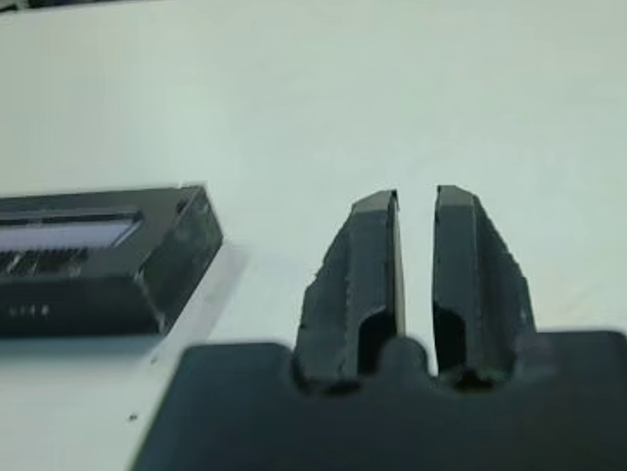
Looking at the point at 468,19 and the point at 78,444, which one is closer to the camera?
the point at 78,444

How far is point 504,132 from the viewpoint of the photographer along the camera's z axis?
251mm

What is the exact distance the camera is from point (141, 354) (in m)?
0.18

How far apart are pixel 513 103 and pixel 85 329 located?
0.765 ft

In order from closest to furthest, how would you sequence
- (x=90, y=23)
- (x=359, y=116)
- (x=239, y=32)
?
(x=359, y=116) < (x=239, y=32) < (x=90, y=23)

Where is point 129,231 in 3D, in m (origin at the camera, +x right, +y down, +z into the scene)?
(-0.064, -0.002, 0.199)

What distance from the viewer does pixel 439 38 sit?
1.307 feet

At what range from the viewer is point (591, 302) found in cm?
15.0

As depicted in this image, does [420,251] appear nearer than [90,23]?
Yes

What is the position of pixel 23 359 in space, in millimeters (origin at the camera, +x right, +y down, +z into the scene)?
(-93, 41, 192)

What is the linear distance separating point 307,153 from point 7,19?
67.6 centimetres

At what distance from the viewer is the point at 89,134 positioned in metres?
0.36

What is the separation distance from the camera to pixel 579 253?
0.17 meters

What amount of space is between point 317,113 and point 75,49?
36.2 cm

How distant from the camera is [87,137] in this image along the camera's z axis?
355 millimetres

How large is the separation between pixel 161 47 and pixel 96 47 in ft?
0.27

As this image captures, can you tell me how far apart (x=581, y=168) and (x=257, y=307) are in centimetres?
14.9

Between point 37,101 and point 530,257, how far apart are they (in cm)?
40.4

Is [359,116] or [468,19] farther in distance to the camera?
[468,19]

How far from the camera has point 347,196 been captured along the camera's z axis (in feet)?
0.76

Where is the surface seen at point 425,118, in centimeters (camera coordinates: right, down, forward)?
(6.3, -6.6, 28.4)

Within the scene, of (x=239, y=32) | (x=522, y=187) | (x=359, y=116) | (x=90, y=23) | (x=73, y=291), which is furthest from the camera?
(x=90, y=23)

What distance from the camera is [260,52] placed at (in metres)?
0.45
